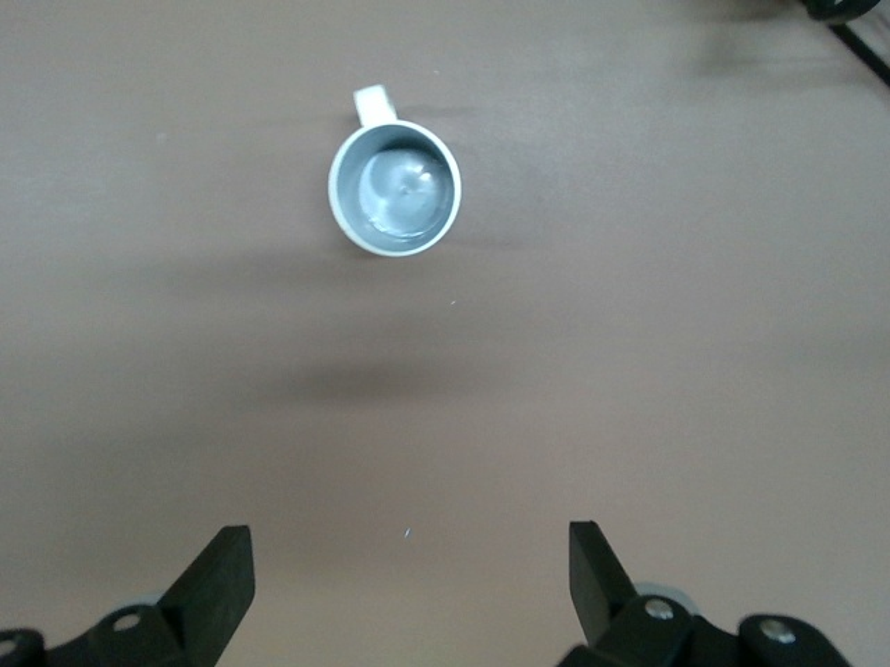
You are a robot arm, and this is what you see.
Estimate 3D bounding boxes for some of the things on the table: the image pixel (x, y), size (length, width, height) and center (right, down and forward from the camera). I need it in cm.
white mug: [395, 189]; [9.9, 8.6, 8.5]; [-3.0, -10.9, 38.7] cm

